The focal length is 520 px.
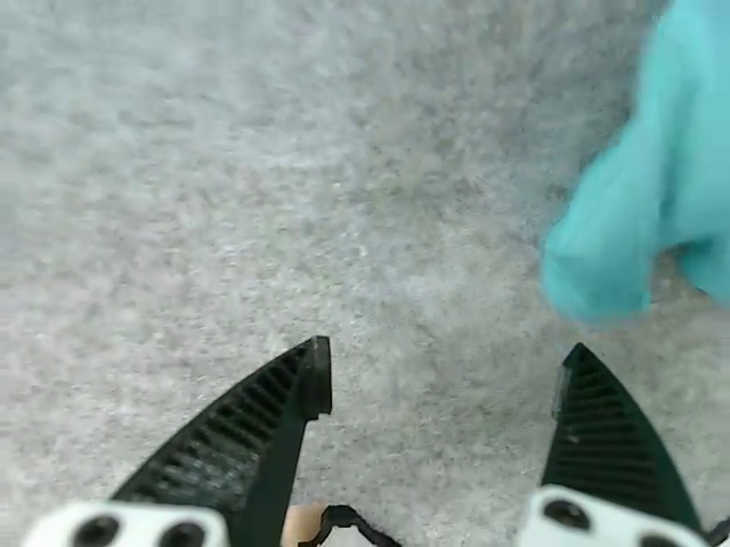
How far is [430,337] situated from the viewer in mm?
169

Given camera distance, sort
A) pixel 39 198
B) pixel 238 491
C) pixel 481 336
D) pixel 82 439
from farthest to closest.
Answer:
pixel 82 439 > pixel 481 336 > pixel 39 198 > pixel 238 491

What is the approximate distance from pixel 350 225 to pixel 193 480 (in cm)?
8.4

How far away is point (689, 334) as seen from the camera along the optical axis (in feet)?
0.549

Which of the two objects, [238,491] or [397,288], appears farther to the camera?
[397,288]

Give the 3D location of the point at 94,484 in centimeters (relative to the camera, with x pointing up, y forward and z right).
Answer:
(-8.6, 20.6, -10.3)

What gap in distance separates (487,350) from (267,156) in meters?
0.094

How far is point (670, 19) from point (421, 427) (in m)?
0.143

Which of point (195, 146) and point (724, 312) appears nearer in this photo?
point (195, 146)

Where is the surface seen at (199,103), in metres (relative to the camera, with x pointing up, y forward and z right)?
(0.042, 0.132, -0.039)

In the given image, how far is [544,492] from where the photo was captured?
7.8 cm

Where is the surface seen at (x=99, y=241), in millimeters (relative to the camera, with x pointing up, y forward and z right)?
(8, 152, -74)

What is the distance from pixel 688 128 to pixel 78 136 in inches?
5.70

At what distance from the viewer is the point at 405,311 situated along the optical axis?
0.164 metres

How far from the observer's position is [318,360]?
4.82 inches

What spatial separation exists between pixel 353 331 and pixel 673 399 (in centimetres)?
11.5

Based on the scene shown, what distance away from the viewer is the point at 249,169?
0.141m

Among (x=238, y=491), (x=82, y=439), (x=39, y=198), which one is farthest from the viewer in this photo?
(x=82, y=439)

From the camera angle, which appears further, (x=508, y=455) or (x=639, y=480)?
(x=508, y=455)

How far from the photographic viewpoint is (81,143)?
0.452 feet

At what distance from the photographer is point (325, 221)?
0.487ft

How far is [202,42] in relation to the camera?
0.125 metres
